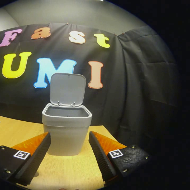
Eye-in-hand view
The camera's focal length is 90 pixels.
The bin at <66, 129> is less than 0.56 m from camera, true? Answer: Yes.
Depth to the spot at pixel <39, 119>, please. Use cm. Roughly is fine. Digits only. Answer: 57
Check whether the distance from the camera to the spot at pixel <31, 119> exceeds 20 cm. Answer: Yes.
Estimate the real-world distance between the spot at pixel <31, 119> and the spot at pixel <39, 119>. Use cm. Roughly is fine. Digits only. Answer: 8
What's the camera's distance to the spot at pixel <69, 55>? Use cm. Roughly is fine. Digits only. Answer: 66
